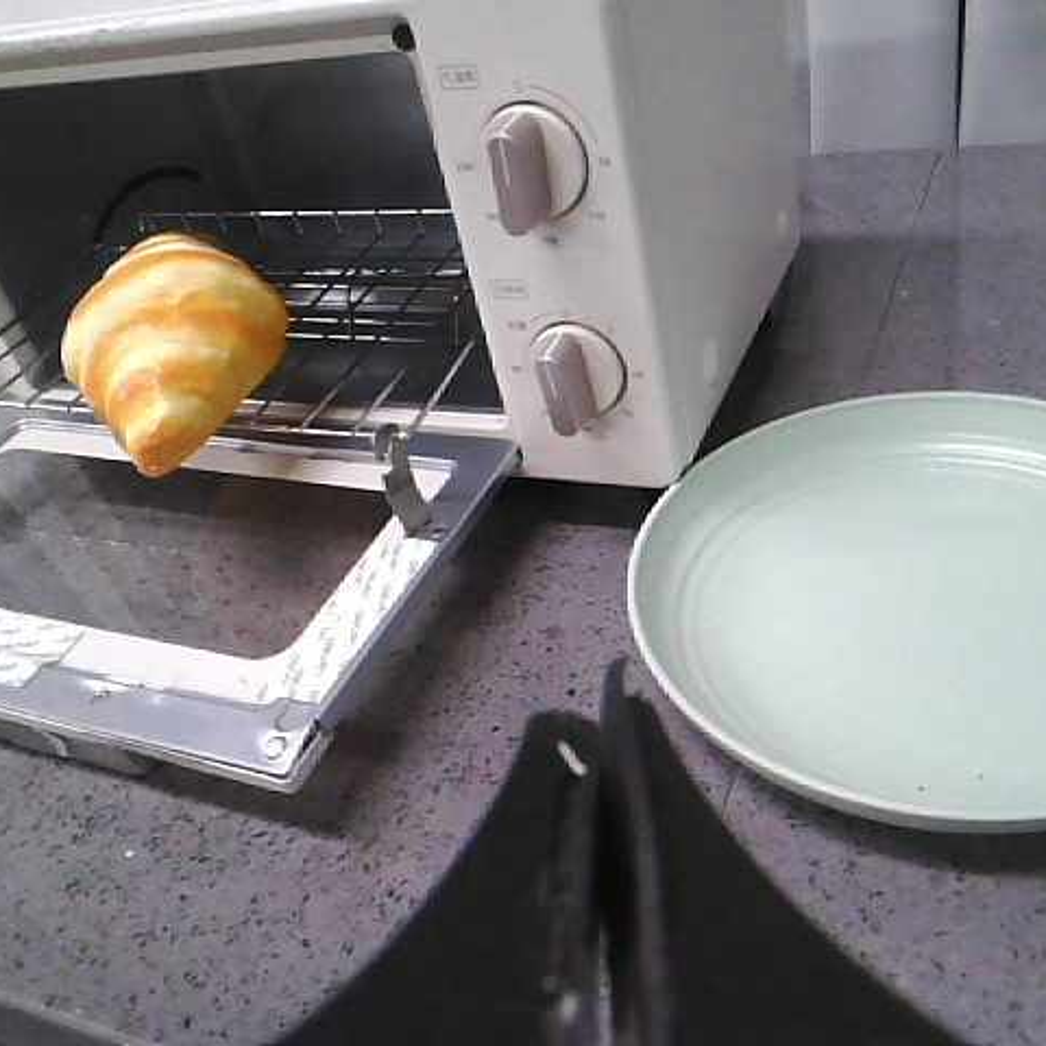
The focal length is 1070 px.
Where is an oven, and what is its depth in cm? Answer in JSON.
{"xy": [517, 212], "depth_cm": 32.5}
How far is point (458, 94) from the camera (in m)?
0.324
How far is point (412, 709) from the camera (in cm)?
36.3
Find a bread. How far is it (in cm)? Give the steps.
Position in the image: (177, 332)
Opposite edges: (99, 417), (242, 261)
Apparent span = sqrt((242 - 99)^2 + (417 - 261)^2) = 212 px
Actual span: about 7.7 cm
Distance = focal length * actual span / apparent span = 1070 * 7.7 / 212 = 38.9 cm
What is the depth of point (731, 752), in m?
0.294
